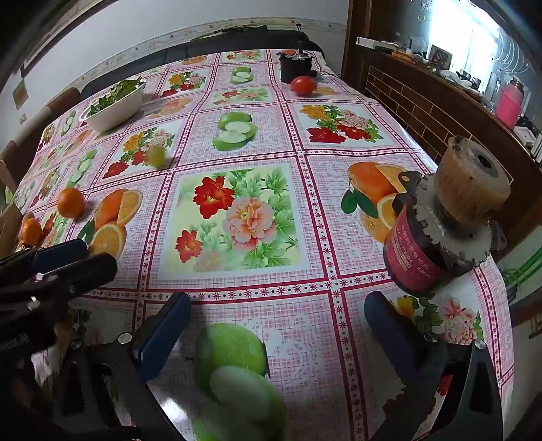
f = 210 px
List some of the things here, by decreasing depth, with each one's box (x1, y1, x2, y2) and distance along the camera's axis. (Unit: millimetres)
red tomato: [290, 76, 316, 97]; 247 mm
orange fruit: [375, 164, 407, 193]; 170 mm
orange fruit: [347, 162, 396, 205]; 167 mm
orange fruit: [117, 190, 143, 226]; 158 mm
orange fruit: [94, 189, 128, 230]; 152 mm
orange fruit: [377, 193, 398, 229]; 147 mm
orange fruit: [359, 210, 390, 244]; 141 mm
orange fruit: [89, 222, 126, 259]; 136 mm

